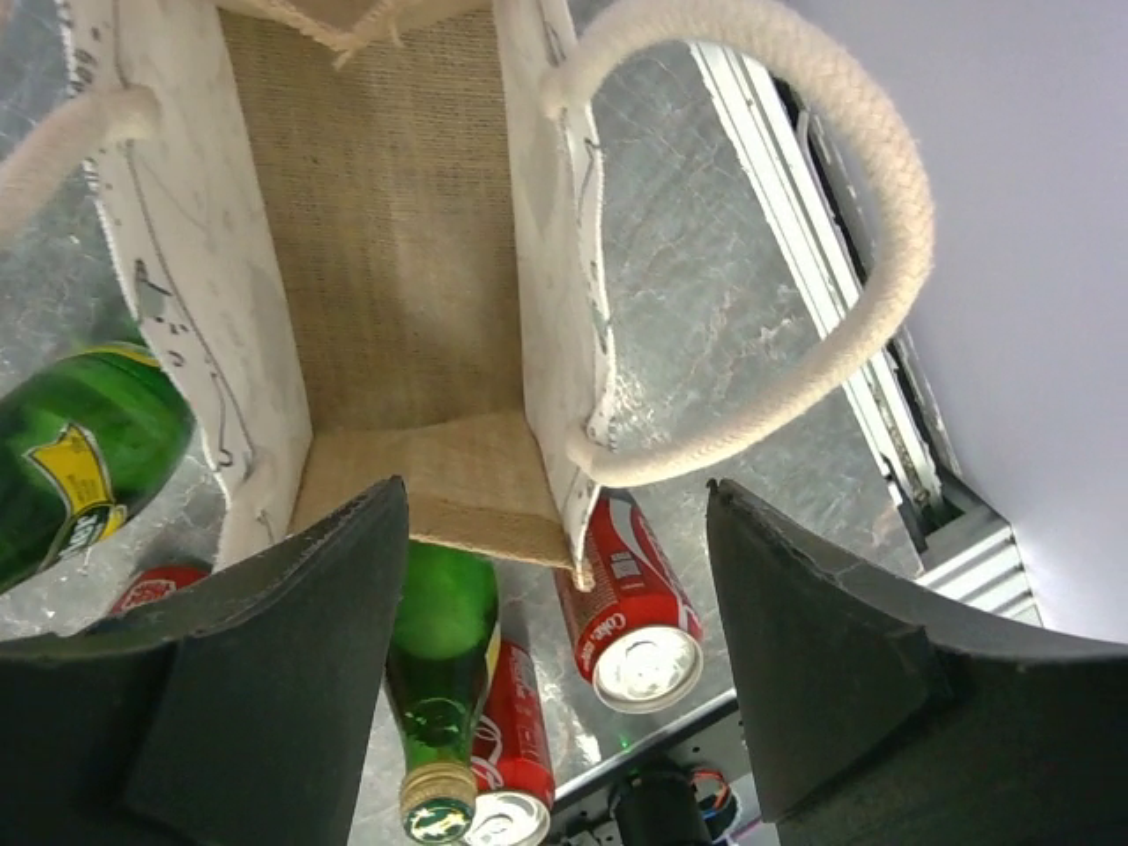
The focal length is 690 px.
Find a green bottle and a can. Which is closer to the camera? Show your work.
Green bottle: at (96, 430), depth ≈ 25.8 cm
Can: at (637, 626), depth ≈ 31.8 cm
Comparison: 25.8 < 31.8
Answer: green bottle
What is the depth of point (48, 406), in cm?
25.3
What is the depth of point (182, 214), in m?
0.222
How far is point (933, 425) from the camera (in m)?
0.505
